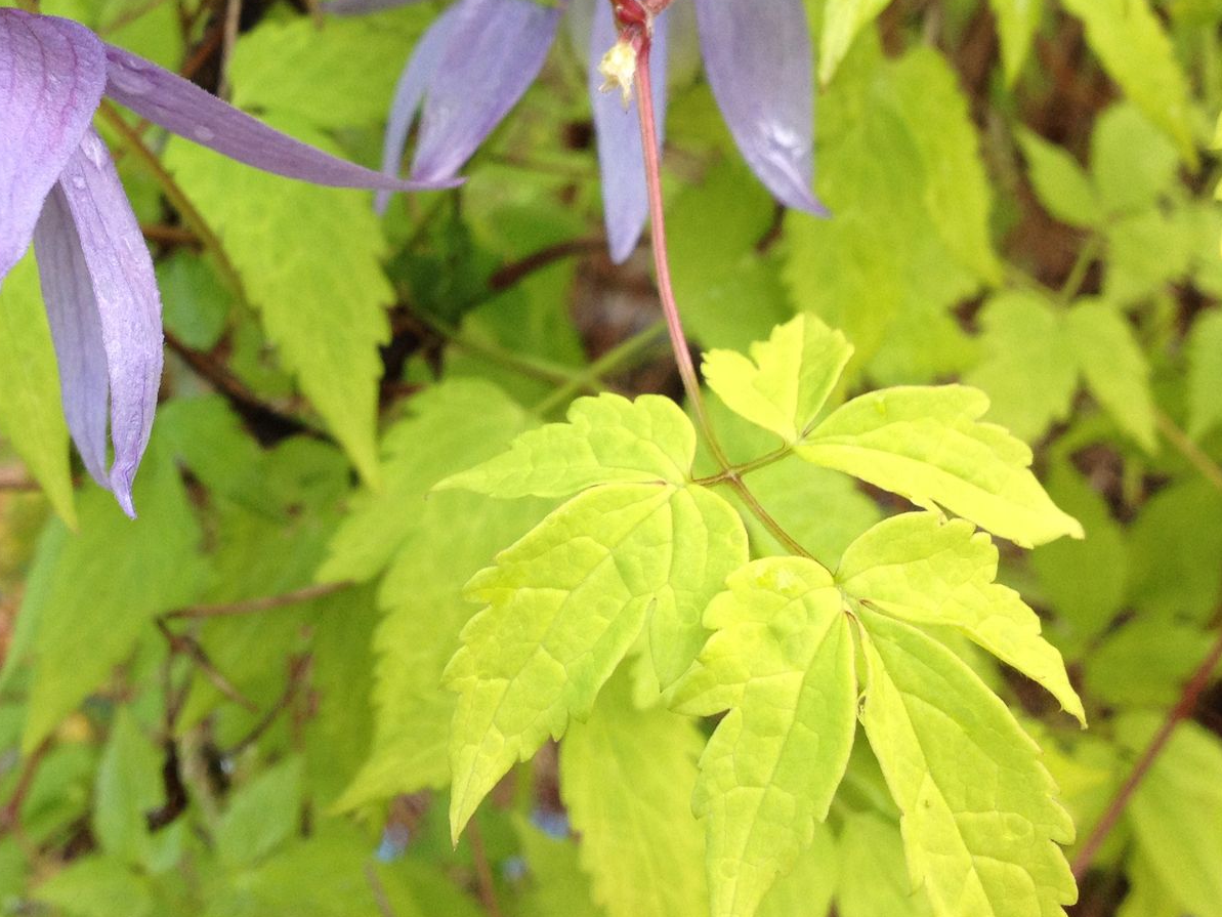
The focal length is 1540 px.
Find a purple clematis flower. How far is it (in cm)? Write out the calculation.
Location: (522, 44)
Edge pixels: (338, 10), (810, 44)
Size in the image = sqrt((810 - 338)^2 + (44 - 10)^2) = 473 px
Physical size: about 4.8 cm
Depth = focal length * physical size / size in the image = 1540 * 4.8 / 473 = 15.6 cm
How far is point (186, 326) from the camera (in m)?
0.189
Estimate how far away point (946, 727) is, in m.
0.102
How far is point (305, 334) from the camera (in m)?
0.151
